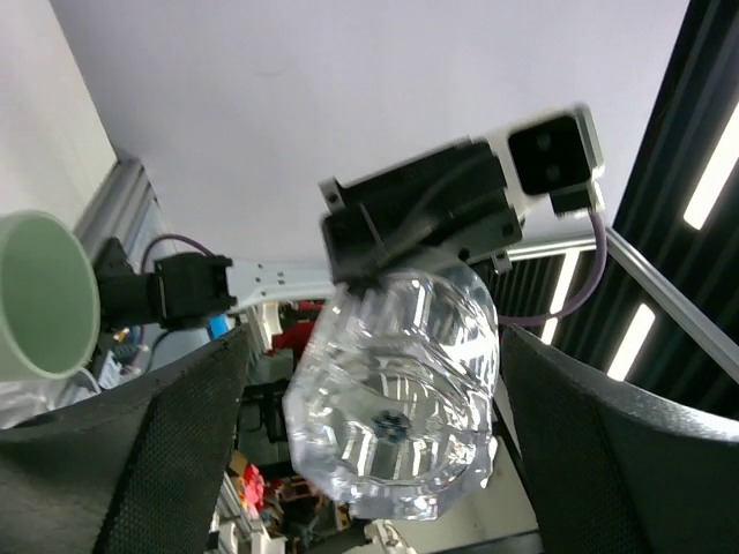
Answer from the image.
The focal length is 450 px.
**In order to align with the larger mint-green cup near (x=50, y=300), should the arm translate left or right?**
Should be left.

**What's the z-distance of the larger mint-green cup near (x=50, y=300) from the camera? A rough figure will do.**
27 cm.

